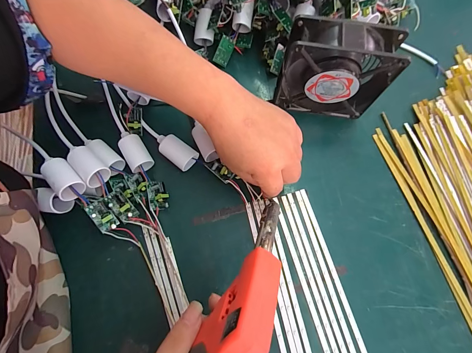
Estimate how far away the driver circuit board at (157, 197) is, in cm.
32.5
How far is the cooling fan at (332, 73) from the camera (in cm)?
32.2
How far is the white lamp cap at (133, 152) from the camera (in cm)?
33.6
